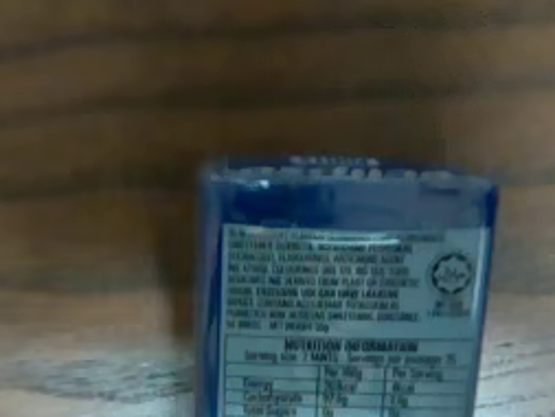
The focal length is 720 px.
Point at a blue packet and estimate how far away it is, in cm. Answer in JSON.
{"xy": [345, 240], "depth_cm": 9.0}
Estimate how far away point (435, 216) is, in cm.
8.9
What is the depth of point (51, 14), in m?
0.107
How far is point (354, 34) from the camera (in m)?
0.107
